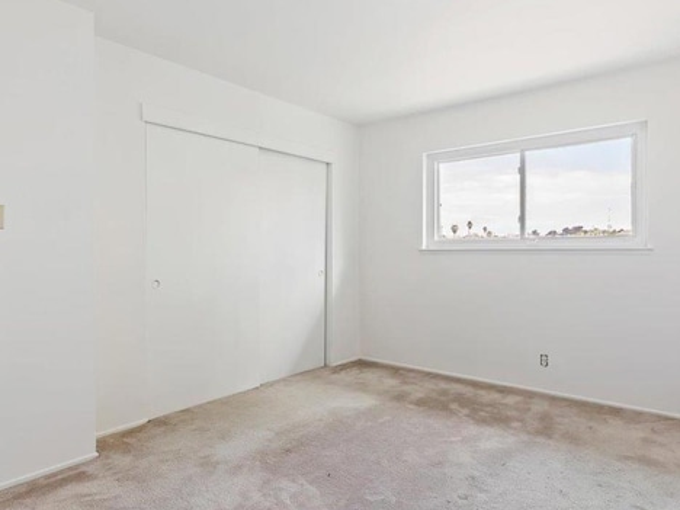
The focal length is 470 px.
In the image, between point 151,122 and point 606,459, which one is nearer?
point 606,459

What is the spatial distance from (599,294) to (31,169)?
3712 mm

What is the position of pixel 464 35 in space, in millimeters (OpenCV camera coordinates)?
(760, -1338, 2808)

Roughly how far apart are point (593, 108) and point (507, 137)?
27.5 inches

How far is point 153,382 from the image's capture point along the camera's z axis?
133 inches

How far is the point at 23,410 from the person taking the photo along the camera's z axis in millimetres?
2499

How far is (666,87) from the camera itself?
3.10 m

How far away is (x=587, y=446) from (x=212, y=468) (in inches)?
83.2

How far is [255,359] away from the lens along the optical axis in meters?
4.06

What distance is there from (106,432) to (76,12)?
96.6 inches

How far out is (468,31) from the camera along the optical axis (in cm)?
275

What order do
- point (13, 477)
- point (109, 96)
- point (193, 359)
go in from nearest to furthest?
point (13, 477) < point (109, 96) < point (193, 359)

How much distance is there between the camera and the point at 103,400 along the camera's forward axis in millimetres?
3067

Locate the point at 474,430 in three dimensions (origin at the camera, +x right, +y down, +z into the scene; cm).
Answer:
(86, 112, 302)

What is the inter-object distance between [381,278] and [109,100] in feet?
9.41

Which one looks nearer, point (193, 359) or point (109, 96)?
point (109, 96)

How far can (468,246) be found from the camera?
423 cm

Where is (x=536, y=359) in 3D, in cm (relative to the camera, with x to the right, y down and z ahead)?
(161, 85, 380)

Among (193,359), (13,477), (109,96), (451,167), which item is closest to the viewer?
(13,477)

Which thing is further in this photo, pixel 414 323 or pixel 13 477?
pixel 414 323

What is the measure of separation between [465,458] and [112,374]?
221 cm

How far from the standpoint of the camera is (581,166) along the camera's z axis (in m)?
3.62

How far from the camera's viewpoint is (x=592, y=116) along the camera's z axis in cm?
345
